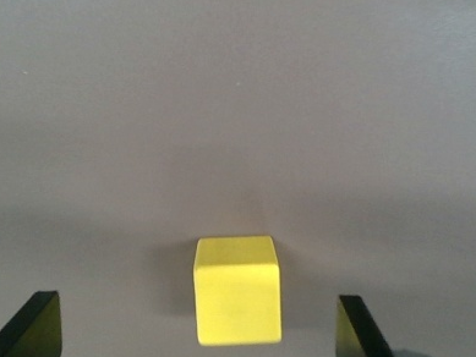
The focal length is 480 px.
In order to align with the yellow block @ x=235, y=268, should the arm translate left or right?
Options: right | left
right
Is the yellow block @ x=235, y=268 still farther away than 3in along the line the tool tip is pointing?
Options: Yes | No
Yes
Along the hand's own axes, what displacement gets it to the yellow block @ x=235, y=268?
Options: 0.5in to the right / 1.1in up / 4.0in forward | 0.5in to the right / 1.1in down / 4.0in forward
0.5in to the right / 1.1in down / 4.0in forward
